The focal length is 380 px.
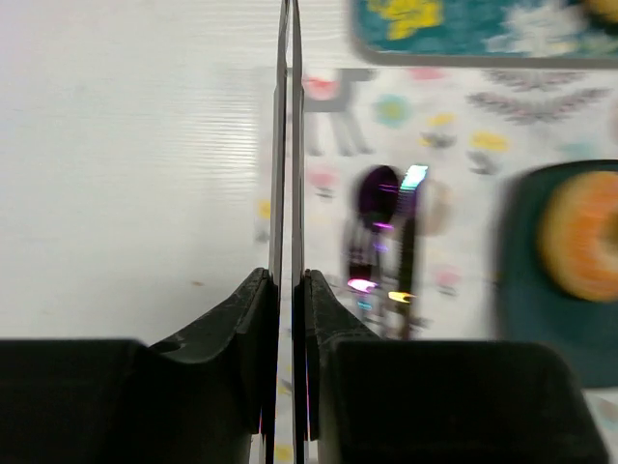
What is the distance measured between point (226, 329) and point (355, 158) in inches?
9.10

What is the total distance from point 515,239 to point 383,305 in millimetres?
113

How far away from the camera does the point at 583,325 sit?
300mm

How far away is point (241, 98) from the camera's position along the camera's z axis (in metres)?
0.286

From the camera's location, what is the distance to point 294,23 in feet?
0.938

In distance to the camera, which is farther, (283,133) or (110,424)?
(283,133)

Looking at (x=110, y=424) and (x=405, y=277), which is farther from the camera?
(x=405, y=277)

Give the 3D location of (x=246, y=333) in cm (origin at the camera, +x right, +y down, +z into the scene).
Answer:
(-1.2, 2.2, 8.4)

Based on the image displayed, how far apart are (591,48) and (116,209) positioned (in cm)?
39.8

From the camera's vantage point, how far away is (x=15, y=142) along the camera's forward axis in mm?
275

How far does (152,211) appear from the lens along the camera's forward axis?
0.937 feet

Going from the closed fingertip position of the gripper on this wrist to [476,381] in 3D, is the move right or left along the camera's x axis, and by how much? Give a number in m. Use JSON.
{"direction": "right", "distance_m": 0.020}

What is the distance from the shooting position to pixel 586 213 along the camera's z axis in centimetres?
27.1

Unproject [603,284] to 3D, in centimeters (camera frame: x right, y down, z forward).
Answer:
(22.3, 3.6, 27.7)

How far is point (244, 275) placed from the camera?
294 mm

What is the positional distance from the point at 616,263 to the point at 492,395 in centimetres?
32.5

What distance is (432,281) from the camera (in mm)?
306

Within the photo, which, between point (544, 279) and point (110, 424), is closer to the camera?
point (110, 424)

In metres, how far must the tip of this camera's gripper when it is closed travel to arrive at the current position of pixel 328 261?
0.151

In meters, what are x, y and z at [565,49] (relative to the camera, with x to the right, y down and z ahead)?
(0.213, -0.150, 0.303)

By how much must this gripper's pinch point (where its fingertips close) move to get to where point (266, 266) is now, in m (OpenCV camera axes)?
(-0.022, 0.007, 0.146)

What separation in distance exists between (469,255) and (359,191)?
0.109 meters

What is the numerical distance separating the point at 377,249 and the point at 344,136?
0.302ft

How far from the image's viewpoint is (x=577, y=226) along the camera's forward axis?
0.273m

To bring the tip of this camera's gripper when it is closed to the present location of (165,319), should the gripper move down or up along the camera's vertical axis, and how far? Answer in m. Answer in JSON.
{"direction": "down", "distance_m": 0.048}
